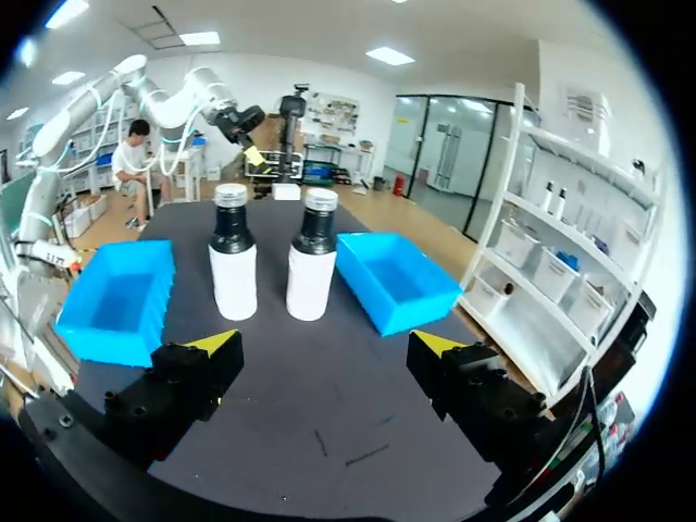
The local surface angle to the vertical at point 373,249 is 7°.
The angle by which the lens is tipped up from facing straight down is 59°.
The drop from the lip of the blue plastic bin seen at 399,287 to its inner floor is 69 mm.
